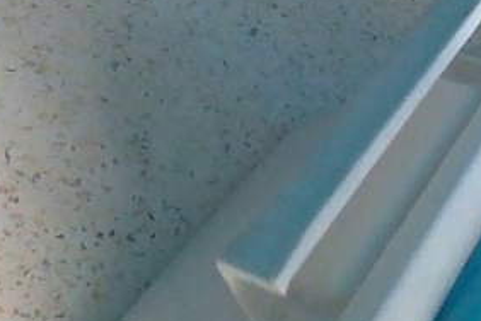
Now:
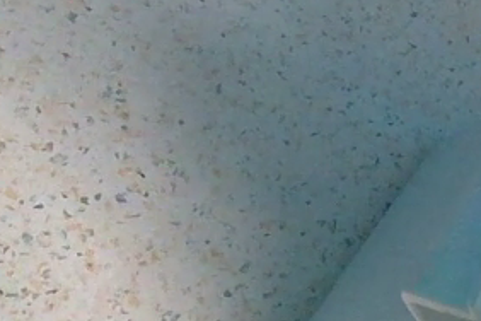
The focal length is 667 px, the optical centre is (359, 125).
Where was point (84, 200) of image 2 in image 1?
[100, 235]
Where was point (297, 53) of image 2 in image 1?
[297, 124]
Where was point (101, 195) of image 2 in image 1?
[115, 232]
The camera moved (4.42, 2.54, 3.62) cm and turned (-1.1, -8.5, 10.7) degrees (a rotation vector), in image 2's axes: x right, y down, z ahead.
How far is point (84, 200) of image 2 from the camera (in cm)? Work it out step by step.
Match in image 1: (100, 235)
Lens distortion: small
Without the rotation = (100, 235) rotated by (1.1, 8.5, -10.7) degrees = (231, 253)
Parallax in x = 231 - 84 = 147 px
Pixels from centre = 231 - 359 = -128 px
Depth = (focal length · move right - pixels from centre · move ahead) / parallax = (667 · 4.42 - (-128) · 3.62) / 147 = (2948.14 - (-463.36)) / 147 = 3411.5 / 147 = 23.2 cm
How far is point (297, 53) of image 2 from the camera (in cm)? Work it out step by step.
Match in image 1: (297, 124)
Lens distortion: small
Without the rotation = (297, 124) rotated by (1.1, 8.5, -10.7) degrees = (395, 114)
Parallax in x = 395 - 297 = 98 px
Pixels from centre = 395 - 359 = 36 px
Depth = (focal length · move right - pixels from centre · move ahead) / parallax = (667 · 4.42 - 36 · 3.62) / 98 = (2948.14 - 130.32) / 98 = 2817.82 / 98 = 28.8 cm
